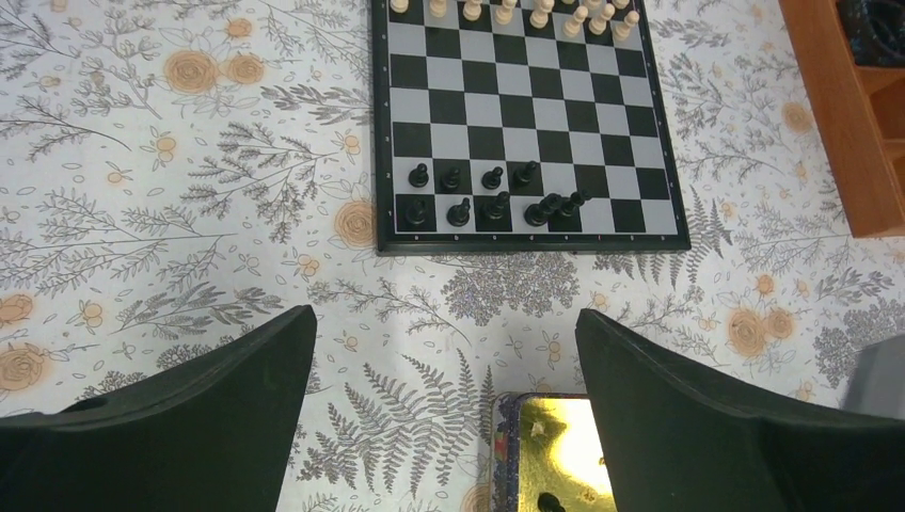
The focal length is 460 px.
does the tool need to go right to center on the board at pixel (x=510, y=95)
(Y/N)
Y

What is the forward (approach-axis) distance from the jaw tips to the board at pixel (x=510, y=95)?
About 29.3 centimeters

